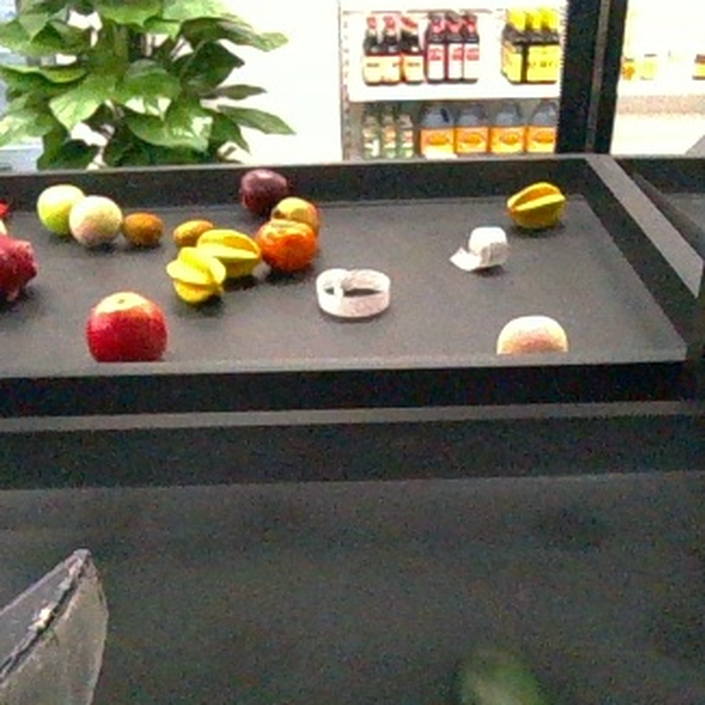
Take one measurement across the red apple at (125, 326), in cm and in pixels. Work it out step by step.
Physical size: about 9.0 cm
Edges: (87, 326), (165, 326)
Size in pixels = 165 - 87 = 78 px
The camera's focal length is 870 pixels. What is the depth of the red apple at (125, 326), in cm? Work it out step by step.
Distance from the camera = focal length * physical size / size in pixels = 870 * 9.0 / 78 = 100.4 cm
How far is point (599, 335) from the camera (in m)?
1.08
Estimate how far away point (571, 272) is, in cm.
124.6
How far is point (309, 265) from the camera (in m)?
1.28
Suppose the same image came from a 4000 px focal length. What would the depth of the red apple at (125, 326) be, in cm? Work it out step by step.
Distance from the camera = focal length * physical size / size in pixels = 4000 * 9.0 / 78 = 461.5 cm
